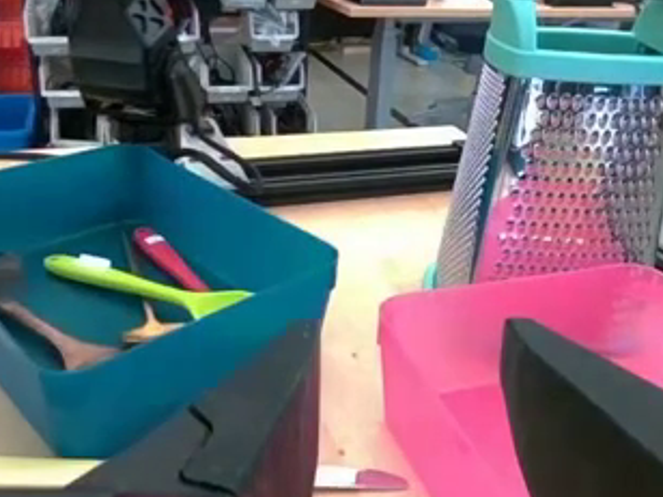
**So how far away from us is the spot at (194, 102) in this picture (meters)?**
About 0.569 meters from the camera.

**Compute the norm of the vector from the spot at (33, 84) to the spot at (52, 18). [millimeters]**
About 197 millimeters apart.

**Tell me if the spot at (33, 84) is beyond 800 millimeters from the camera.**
Yes

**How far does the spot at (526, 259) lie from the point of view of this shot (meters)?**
Close to 0.437 meters.

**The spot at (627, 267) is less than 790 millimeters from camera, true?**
Yes

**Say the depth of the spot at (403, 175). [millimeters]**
Its depth is about 654 millimeters.

